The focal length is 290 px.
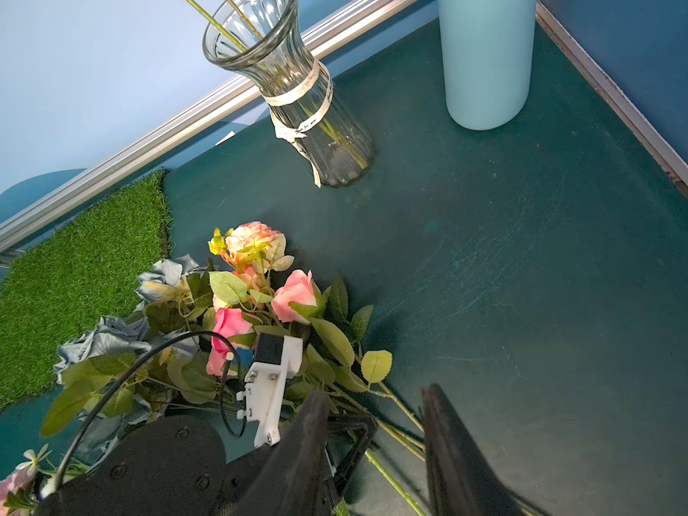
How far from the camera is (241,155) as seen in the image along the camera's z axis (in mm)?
555

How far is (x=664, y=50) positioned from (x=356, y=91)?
14.99 inches

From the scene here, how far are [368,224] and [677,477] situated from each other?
0.36m

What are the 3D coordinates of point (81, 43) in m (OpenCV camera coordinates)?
(-0.363, -0.279, 0.422)

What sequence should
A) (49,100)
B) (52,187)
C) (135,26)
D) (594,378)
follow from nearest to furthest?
(594,378) < (135,26) < (49,100) < (52,187)

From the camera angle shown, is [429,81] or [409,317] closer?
[409,317]

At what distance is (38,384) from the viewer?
1.888 ft

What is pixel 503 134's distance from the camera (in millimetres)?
349

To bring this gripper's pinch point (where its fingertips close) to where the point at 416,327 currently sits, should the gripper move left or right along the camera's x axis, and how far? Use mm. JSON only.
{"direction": "right", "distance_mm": 72}

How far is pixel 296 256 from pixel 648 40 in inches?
18.32

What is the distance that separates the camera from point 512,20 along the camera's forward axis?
0.789 ft

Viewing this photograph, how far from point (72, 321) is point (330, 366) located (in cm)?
55.3

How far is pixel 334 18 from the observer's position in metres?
0.41

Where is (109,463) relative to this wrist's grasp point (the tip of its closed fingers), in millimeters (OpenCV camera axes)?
(-136, 54, 73)

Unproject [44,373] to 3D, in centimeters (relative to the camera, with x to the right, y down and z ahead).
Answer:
(-53.4, 19.3, 57.7)

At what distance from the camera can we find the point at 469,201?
0.34 metres

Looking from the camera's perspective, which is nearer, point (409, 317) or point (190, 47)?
point (409, 317)

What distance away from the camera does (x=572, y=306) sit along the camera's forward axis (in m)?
0.27

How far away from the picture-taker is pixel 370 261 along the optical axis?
0.38m

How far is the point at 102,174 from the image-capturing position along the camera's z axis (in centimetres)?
56.3

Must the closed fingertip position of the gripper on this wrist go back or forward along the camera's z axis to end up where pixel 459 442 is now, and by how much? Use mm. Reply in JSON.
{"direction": "back", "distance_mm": 27}

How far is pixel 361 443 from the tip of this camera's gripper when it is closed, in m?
0.22

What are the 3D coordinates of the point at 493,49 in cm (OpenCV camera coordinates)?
(14.7, -19.0, 26.3)

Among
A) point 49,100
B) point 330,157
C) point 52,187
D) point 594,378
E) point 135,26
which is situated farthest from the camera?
point 52,187

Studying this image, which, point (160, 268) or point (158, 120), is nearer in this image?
point (160, 268)

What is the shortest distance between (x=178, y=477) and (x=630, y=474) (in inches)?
13.14

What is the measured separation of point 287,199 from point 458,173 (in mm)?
264
